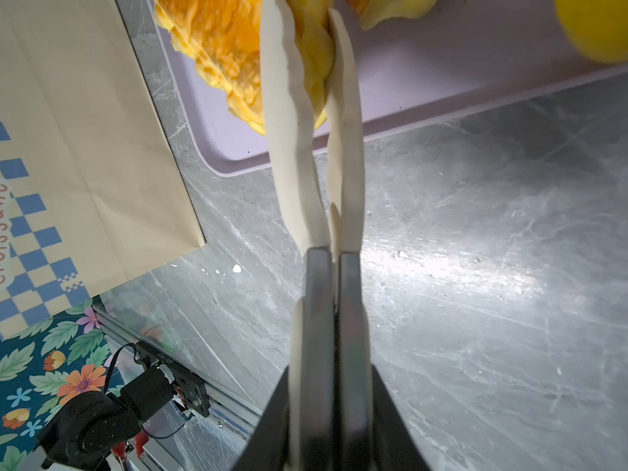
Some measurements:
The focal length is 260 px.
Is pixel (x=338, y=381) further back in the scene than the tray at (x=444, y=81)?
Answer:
No.
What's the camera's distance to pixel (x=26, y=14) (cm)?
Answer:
19.1 centimeters.
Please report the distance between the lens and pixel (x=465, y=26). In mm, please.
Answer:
111 millimeters.
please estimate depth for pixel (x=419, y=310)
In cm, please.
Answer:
17.5 centimeters.
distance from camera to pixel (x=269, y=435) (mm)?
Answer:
62 millimeters.
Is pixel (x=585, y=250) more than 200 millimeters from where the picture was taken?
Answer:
No.
